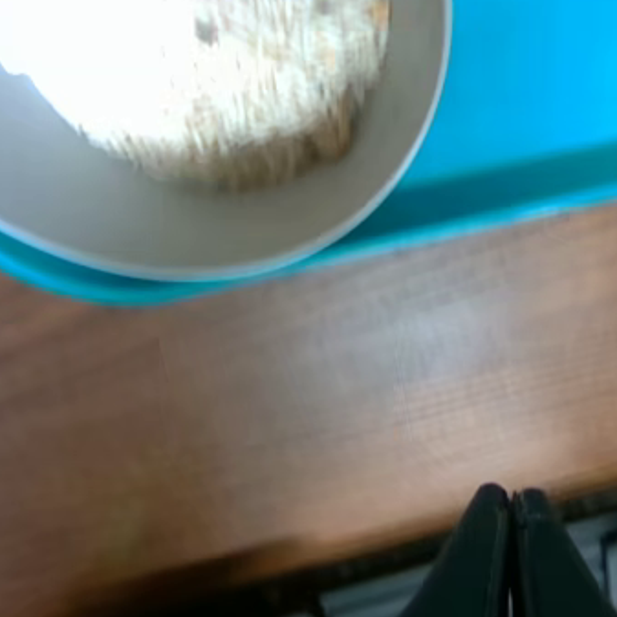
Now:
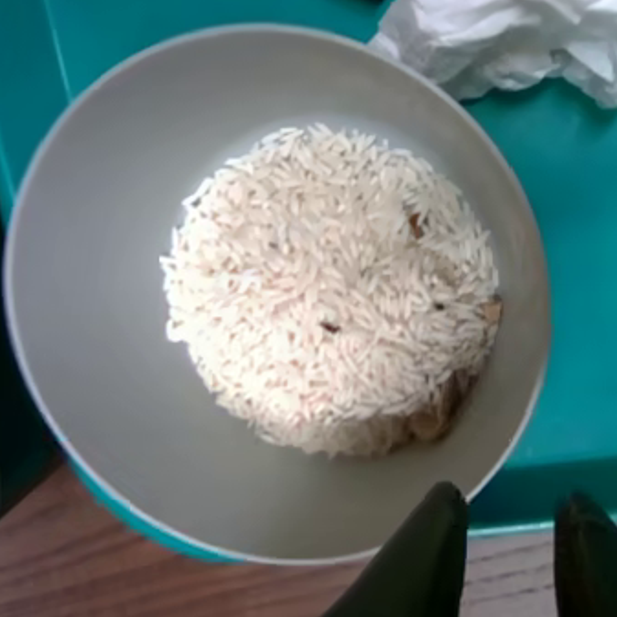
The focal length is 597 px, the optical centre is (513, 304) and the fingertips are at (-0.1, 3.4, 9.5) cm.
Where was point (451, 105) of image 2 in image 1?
out of view
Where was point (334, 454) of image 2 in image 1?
[236, 187]
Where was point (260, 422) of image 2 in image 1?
[146, 160]
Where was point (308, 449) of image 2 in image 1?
[207, 184]
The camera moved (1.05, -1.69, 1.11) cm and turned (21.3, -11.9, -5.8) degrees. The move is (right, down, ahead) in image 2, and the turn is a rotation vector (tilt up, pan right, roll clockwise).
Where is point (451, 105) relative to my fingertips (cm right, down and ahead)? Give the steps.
In image 1: out of view, so can't triangulate
Depth by eye ≈ 12.3 cm
Right of the camera = (x − centre x) × depth ÷ focal length = (451 − 513) × 12.3 ÷ 597 = -1.3 cm
Down from the camera = (y − centre y) × depth ÷ focal length = (105 − 304) × 12.3 ÷ 597 = -4.1 cm
Offset = (right, down, depth) − fingertips = (-1.3, -4.1, 12.3) − (-0.1, 3.4, 9.5) = (-1.2, -7.5, 2.8) cm
Between the fingers? no
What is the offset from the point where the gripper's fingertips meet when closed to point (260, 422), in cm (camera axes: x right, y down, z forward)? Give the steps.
In image 1: (146, 160)
Lens distortion: small
Without the rotation = (146, 160) rotated by (-21.3, 11.9, 5.8) degrees = (311, 362)
Shift in y = 362 − 422 = -60 px
Pixels from centre = 362 − 304 = 58 px
Depth = (focal length × move down − pixels from centre × move ahead) ÷ shift = (597 × (-1.69) − 58 × 1.11) ÷ (-60) = (-1008.93 − 64.38) ÷ (-60) = -1073.31 ÷ (-60) = 17.9 cm
Right of the camera = (x − centre x) × depth ÷ focal length = (260 − 513) × 17.9 ÷ 597 = -7.6 cm
Down from the camera = (y − centre y) × depth ÷ focal length = (422 − 304) × 17.9 ÷ 597 = 3.5 cm
Offset = (right, down, depth) − fingertips = (-7.6, 3.5, 17.9) − (-0.1, 3.4, 9.5) = (-7.5, 0.1, 8.4) cm
Between the fingers? no
